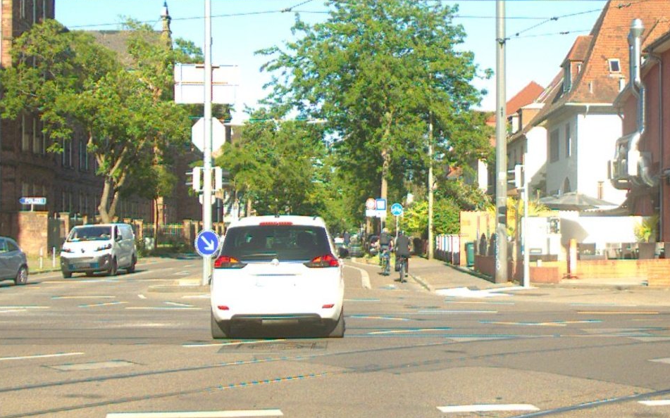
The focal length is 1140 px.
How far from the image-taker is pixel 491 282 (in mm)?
35311

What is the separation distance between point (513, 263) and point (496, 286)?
97cm

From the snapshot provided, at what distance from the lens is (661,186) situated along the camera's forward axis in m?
38.6

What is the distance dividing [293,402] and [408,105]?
53.2 meters

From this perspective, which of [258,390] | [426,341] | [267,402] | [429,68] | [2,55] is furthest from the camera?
[2,55]

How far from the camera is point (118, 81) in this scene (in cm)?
6808

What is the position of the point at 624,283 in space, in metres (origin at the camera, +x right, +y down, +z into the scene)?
(7.68, 1.90, 29.72)

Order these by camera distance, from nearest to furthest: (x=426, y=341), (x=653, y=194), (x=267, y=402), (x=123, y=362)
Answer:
(x=267, y=402)
(x=123, y=362)
(x=426, y=341)
(x=653, y=194)

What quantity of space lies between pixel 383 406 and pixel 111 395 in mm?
2492

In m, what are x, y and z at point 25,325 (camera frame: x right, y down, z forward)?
(-5.02, 1.81, 18.87)

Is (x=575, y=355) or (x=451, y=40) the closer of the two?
(x=575, y=355)

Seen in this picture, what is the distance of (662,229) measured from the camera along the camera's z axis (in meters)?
38.5

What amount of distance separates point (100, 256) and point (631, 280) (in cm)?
1984

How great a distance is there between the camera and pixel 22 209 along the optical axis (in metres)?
69.9

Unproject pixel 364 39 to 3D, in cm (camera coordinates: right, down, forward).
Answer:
(170, -917, 6451)

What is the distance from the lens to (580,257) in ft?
107

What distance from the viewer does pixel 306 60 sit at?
2629 inches

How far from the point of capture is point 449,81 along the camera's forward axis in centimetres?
6706

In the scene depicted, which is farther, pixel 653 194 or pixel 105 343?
pixel 653 194

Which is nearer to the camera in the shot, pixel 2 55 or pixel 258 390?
pixel 258 390

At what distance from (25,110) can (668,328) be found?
52916 mm

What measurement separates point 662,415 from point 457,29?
56946 millimetres

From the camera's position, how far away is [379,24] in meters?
64.9
